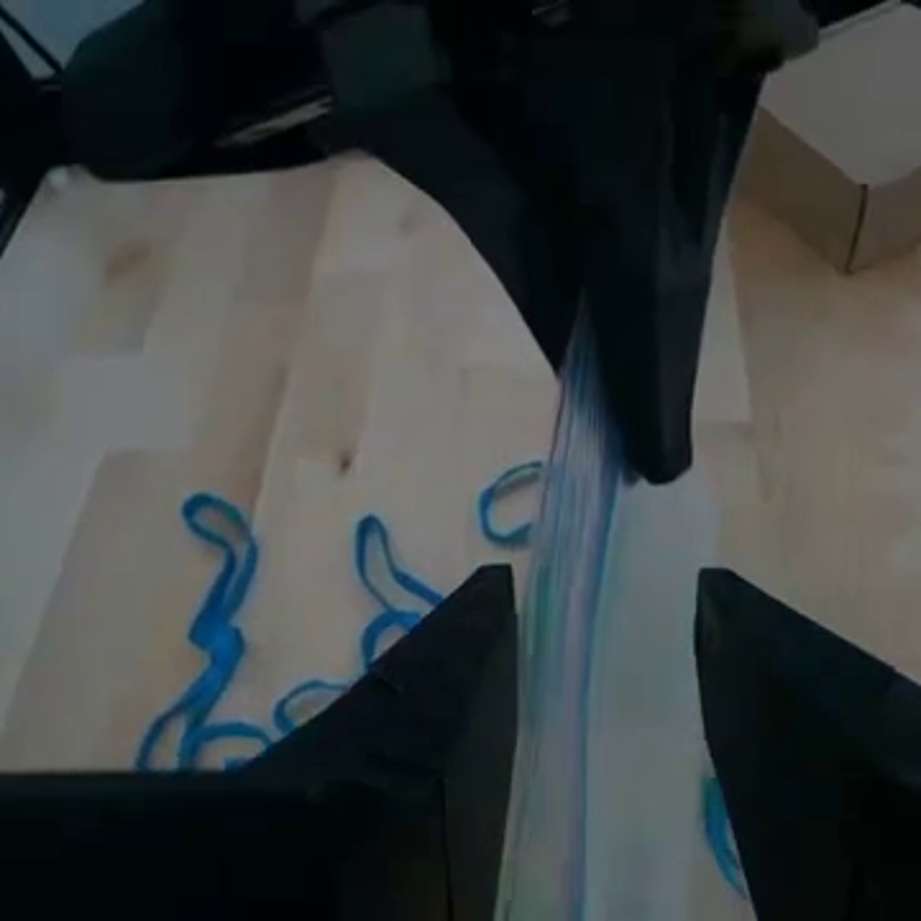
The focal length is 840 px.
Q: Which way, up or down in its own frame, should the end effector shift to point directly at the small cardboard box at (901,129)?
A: up
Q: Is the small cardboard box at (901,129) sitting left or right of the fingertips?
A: right
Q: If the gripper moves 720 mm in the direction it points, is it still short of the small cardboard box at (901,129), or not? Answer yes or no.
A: no
